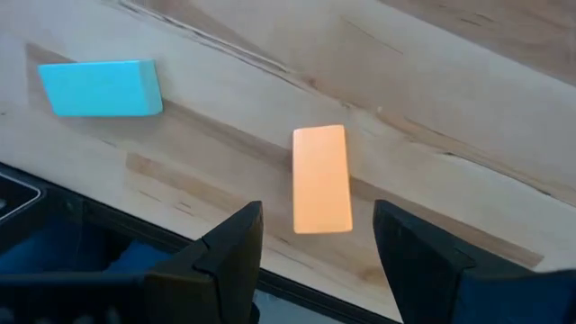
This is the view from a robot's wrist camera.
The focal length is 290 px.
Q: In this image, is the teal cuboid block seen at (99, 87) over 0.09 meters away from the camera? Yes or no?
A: yes
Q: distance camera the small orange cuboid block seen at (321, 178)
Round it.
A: 0.15 meters
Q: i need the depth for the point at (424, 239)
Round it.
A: 0.07 meters
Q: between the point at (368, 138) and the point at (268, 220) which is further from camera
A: the point at (268, 220)
